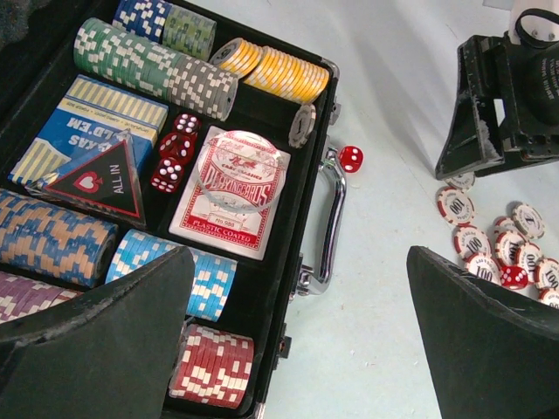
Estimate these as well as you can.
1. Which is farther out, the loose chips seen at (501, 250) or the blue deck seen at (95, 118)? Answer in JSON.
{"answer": "loose chips"}
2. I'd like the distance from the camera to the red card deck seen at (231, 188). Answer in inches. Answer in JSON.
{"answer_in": 10}
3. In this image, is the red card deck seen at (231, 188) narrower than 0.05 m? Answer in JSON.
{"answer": false}
